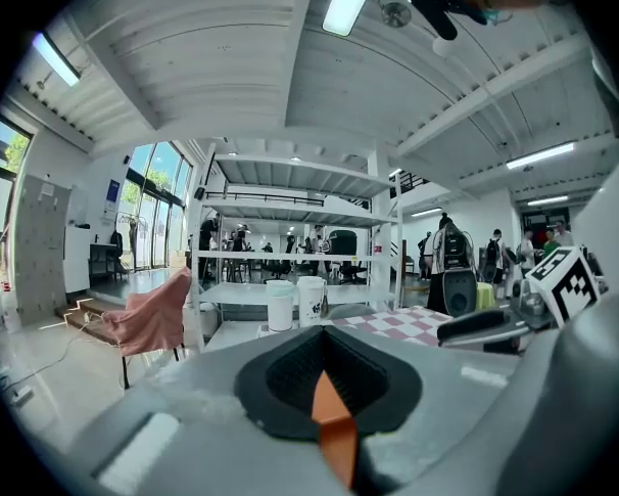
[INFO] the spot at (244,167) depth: 1.22 metres.
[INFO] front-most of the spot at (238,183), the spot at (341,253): The spot at (341,253).
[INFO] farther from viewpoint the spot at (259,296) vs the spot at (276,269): The spot at (276,269).
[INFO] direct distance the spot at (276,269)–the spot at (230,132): 2.27 metres.
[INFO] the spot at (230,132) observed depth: 1.49 metres.
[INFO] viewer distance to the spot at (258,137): 1.61 metres.
